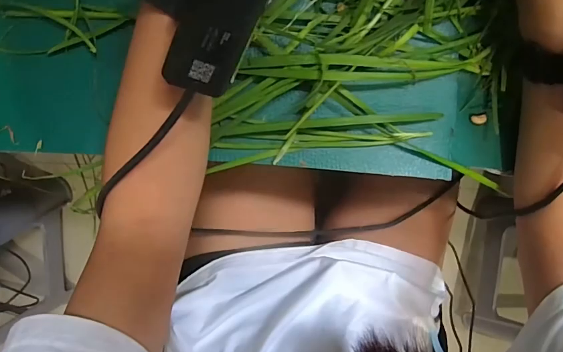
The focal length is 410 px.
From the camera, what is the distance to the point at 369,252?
1.452 ft

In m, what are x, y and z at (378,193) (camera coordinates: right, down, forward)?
(0.113, 0.019, 0.467)

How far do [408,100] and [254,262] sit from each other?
0.756 ft

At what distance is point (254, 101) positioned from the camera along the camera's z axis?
0.275 m

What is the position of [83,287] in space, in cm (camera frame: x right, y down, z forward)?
(-11.0, 6.1, 20.4)

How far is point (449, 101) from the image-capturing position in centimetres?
28.8

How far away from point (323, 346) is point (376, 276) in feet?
0.305

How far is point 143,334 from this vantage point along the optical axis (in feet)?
0.647

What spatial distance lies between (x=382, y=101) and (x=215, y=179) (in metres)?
0.223

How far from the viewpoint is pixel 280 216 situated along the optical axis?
47.6 cm

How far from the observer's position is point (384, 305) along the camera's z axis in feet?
1.317

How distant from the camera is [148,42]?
0.668 ft

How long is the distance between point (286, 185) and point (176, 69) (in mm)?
299

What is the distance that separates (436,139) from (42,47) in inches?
12.23

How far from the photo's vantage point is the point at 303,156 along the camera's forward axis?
11.37 inches

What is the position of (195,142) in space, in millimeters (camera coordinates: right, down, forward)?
(-51, -20, 243)

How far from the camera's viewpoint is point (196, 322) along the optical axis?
1.281 feet
